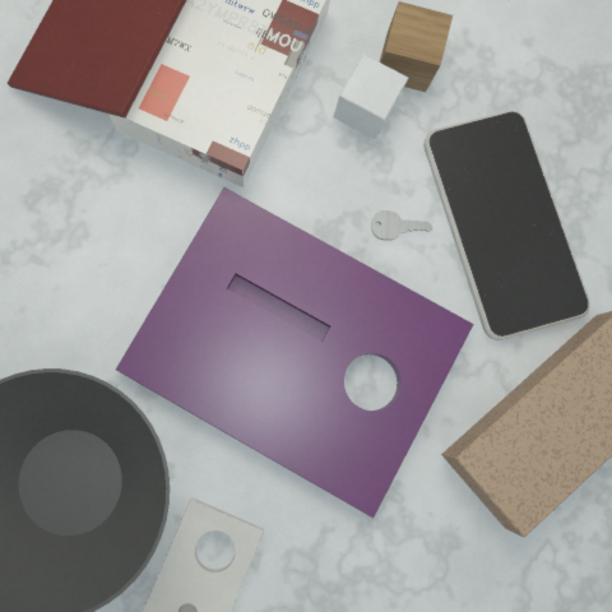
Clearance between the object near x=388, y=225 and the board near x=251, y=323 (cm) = 2.3
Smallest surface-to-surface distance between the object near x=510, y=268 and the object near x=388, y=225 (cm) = 1.1
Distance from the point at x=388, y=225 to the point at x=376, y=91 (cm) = 8.6
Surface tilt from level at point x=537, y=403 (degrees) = 0
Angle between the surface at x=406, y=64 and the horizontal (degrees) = 89
